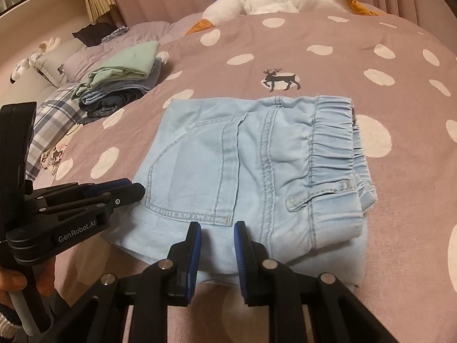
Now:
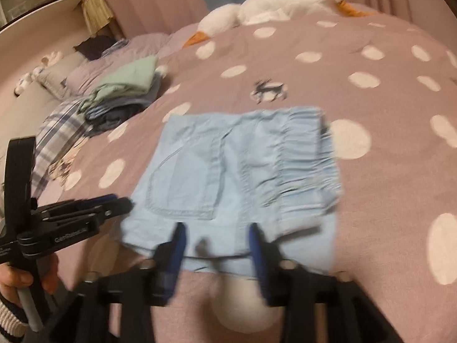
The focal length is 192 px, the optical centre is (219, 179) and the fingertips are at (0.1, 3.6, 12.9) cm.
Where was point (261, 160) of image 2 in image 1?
[287, 155]
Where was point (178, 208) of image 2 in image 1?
[184, 209]
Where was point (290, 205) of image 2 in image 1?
[326, 213]
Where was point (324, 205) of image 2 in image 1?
[362, 212]
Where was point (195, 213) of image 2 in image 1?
[207, 217]
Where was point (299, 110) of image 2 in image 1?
[327, 100]
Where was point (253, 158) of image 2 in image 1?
[277, 151]
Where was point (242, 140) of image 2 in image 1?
[261, 129]
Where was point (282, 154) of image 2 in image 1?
[312, 149]
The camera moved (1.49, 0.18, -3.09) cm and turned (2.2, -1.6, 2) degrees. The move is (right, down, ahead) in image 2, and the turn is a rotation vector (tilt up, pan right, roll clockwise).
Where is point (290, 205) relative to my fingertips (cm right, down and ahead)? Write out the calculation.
In image 1: (326, 213)
Lens distortion: too large to triangulate
Depth ≈ 12.2 cm
Right of the camera ≈ 4.7 cm
Down from the camera ≈ 1.8 cm
Offset = (right, down, depth) - fingertips = (4.7, 1.8, 12.2) - (0.1, 3.6, 12.9) = (4.6, -1.8, -0.7) cm
Would the fingertips close on that exact spot? no
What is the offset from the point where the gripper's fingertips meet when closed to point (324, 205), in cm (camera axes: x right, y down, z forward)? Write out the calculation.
In image 1: (362, 212)
Lens distortion: too large to triangulate
Depth ≈ 11.2 cm
Right of the camera ≈ 6.9 cm
Down from the camera ≈ 1.7 cm
Offset = (right, down, depth) - fingertips = (6.9, 1.7, 11.2) - (0.1, 3.6, 12.9) = (6.8, -1.9, -1.7) cm
Would the fingertips close on that exact spot? no
